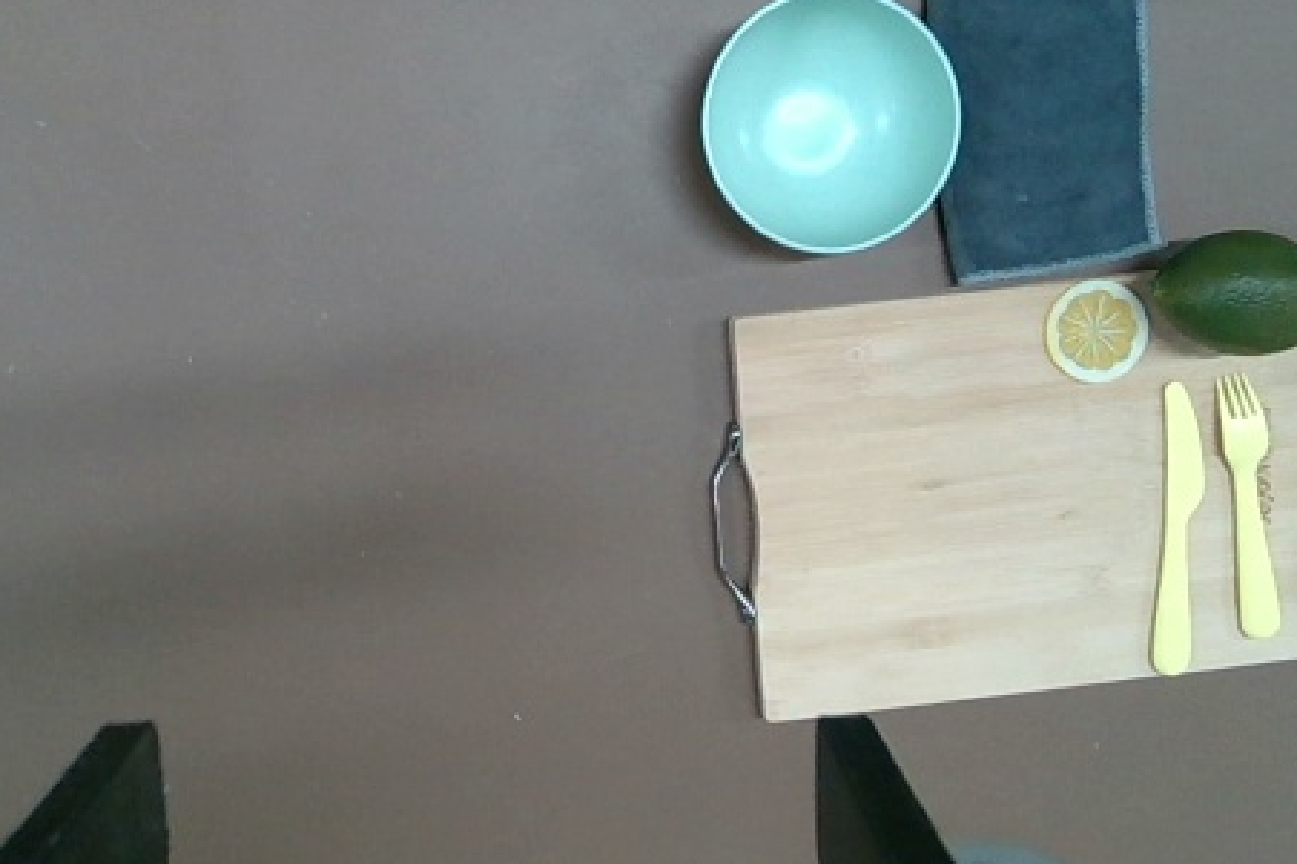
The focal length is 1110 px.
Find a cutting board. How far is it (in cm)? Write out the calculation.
Pixel: (951, 515)
Edge pixels: (1006, 287), (1048, 690)
Size in the image = √((1048 − 1006)² + (690 − 287)²) = 405 px
True size ≈ 23.7 cm
Distance = focal length × true size ÷ size in the image = 1110 × 23.7 ÷ 405 = 65.0 cm
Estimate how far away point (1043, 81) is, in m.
0.611
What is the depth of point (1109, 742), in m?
0.656
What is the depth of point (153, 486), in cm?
61.9
